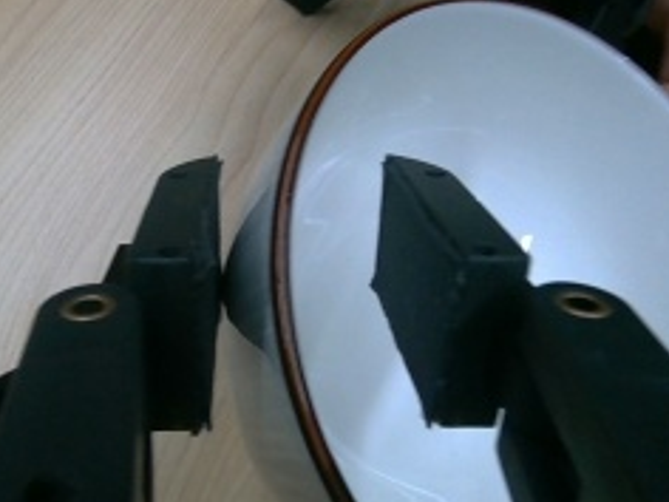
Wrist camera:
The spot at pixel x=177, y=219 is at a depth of 3.5 inches.
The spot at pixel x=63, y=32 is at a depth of 9.8 inches.
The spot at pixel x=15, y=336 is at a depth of 8.0 inches.
